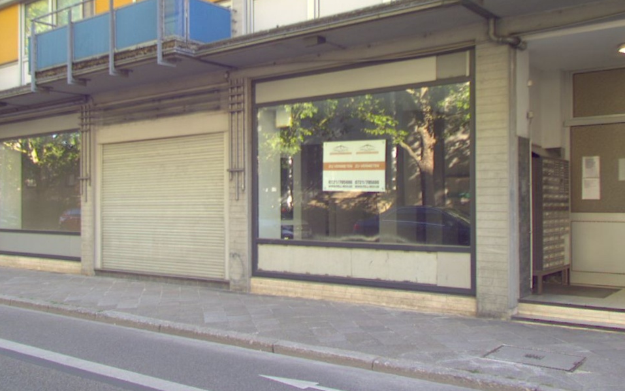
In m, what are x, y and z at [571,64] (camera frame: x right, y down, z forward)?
(3.64, -1.82, 9.96)

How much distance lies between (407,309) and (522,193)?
6.68 feet

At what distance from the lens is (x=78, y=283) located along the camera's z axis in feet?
38.5

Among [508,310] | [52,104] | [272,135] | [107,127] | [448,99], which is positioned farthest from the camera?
[52,104]

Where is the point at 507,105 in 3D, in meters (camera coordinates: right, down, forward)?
(2.27, -1.04, 8.17)

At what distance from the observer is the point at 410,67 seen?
894 centimetres

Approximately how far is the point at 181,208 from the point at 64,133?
146 inches

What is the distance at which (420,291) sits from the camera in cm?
891

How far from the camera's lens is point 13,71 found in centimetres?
1436

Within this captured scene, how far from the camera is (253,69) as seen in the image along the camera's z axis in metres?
10.2

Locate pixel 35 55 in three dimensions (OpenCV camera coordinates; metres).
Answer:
(-5.04, -2.48, 11.30)

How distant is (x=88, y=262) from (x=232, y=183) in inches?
160

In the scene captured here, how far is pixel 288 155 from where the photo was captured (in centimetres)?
1183

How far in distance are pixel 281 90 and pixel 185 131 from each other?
7.08 feet

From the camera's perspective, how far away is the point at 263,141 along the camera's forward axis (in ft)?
34.8

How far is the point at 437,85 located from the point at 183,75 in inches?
170

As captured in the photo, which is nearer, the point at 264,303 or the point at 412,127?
the point at 264,303

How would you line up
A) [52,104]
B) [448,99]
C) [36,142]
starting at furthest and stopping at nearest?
[36,142]
[52,104]
[448,99]

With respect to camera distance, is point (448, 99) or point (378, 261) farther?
point (448, 99)

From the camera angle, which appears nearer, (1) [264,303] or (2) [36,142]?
(1) [264,303]

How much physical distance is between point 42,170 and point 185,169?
1123 centimetres

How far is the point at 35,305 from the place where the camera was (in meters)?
9.72

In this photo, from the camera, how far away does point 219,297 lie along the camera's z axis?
1002cm
